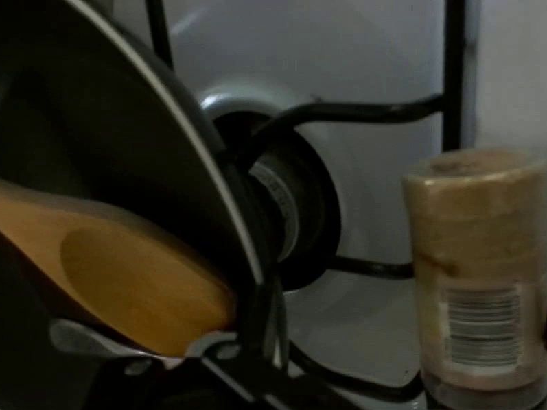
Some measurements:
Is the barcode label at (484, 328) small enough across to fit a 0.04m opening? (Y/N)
Y
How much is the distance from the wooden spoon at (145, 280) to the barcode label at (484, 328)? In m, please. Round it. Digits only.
0.14
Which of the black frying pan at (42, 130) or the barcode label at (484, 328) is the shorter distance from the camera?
barcode label
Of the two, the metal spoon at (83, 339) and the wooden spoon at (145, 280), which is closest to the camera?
wooden spoon
